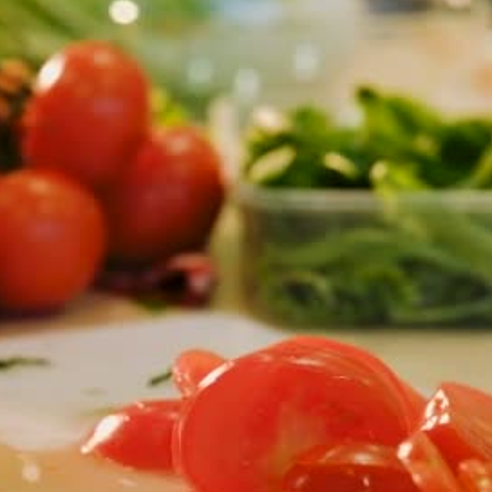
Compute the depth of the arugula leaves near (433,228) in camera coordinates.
Its depth is about 87.0 centimeters.

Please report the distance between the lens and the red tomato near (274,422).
Depth: 66.0 centimeters.

